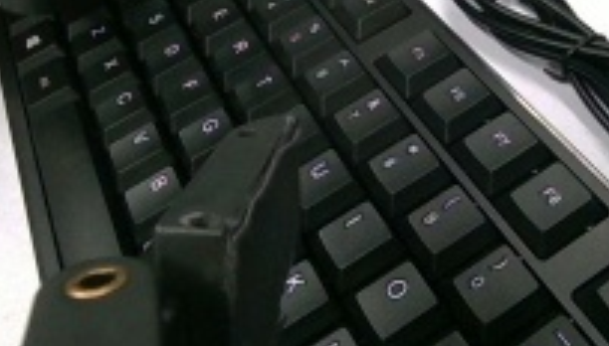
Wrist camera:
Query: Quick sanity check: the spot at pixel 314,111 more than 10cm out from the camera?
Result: Yes
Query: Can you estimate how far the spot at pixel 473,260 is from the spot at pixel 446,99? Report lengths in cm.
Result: ~4.4cm
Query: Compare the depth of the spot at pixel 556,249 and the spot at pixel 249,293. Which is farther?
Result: The spot at pixel 556,249
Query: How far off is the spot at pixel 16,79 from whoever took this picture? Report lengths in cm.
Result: ~23.2cm
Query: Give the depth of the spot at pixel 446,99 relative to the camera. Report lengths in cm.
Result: ~16.3cm
